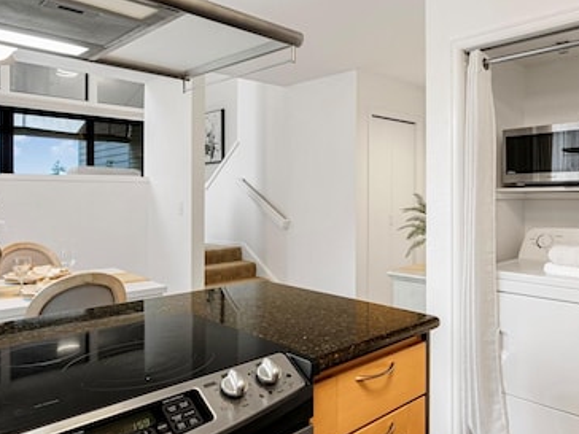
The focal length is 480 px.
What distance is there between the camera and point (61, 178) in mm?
4819

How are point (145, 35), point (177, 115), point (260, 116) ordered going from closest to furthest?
point (145, 35), point (177, 115), point (260, 116)

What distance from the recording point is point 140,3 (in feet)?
3.75

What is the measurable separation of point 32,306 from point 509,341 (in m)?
2.10

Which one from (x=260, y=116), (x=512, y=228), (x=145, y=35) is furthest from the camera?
(x=260, y=116)

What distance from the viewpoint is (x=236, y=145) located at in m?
6.06

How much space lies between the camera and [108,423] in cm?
86

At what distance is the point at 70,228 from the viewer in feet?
16.0

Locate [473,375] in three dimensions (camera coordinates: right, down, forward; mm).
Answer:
(880, 759, 2207)

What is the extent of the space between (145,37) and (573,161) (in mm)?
1984

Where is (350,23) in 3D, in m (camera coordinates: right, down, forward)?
(0.41, -1.30, 3.07)

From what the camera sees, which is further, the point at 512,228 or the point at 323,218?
the point at 323,218

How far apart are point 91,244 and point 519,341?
4.06 meters

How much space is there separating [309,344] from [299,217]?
12.8ft

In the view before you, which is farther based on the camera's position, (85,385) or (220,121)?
(220,121)

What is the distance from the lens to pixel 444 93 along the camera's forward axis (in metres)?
2.28

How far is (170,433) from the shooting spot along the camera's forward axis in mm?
862

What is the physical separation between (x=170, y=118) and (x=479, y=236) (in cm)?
344

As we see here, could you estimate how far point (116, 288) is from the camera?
2.36m

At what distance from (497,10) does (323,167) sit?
2836mm

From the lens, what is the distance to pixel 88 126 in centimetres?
675

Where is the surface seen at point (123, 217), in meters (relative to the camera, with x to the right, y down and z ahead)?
(-1.60, -0.02, 5.10)

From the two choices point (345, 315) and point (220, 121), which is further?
point (220, 121)
